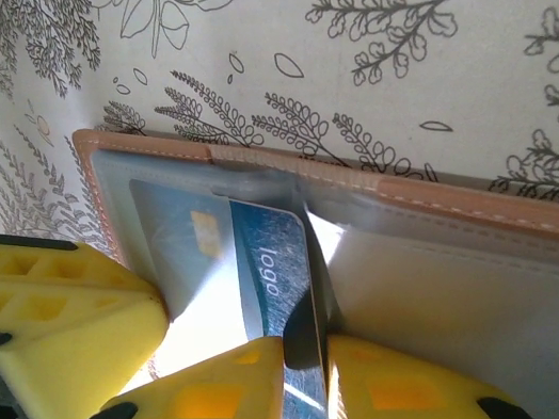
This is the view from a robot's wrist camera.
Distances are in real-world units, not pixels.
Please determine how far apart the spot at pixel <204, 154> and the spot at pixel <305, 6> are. 1.7 inches
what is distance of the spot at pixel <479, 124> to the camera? 2.3 inches
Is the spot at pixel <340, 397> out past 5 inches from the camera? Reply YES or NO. NO
